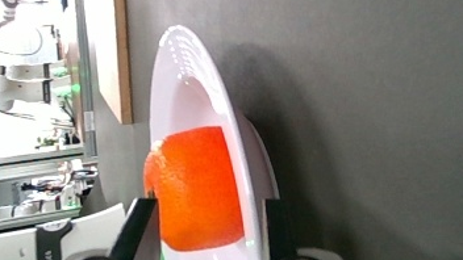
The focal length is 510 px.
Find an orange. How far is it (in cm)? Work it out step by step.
Pixel: (188, 171)
Edges: (178, 133), (204, 248)
Size in pixels = √((204 − 178)² + (248 − 133)²) = 118 px
Physical size ≈ 6.0 cm
Distance = focal length × physical size ÷ size in pixels = 510 × 6.0 ÷ 118 = 25.9 cm
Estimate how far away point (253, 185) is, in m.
0.204
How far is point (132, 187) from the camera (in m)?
0.793
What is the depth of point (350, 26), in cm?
19.1
